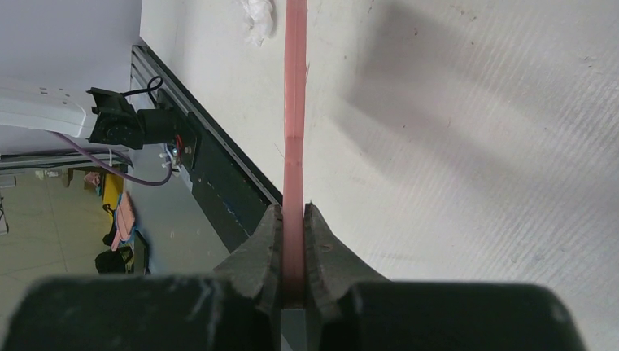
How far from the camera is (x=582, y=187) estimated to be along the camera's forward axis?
0.649 ft

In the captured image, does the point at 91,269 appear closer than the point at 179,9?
No

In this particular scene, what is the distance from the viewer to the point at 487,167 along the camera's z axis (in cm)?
23.5

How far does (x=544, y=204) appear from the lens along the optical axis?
0.697ft

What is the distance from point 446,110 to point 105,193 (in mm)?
3407

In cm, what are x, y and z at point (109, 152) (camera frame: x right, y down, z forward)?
(-52.3, -6.0, 89.4)

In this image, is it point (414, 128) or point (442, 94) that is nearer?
point (442, 94)

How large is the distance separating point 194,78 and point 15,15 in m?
0.411

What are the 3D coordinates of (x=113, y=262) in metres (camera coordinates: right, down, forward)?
(-1.481, 0.657, 2.594)

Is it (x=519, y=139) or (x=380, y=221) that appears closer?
(x=519, y=139)

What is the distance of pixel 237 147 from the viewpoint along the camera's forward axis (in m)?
0.491

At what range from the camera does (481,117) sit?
0.768ft

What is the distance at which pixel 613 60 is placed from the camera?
18.2 cm

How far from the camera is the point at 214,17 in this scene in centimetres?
48.9

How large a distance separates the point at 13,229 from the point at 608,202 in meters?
3.627

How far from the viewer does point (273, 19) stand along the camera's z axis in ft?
1.278

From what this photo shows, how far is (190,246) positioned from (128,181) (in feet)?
1.484

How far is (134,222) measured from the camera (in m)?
0.921

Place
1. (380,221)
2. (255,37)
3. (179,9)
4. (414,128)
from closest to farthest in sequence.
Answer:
(414,128) → (380,221) → (255,37) → (179,9)

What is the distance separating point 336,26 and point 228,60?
7.99 inches

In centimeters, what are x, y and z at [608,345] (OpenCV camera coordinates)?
(16.4, 9.3, 19.8)

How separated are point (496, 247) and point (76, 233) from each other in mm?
3407

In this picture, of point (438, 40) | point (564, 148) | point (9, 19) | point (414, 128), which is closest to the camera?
point (564, 148)
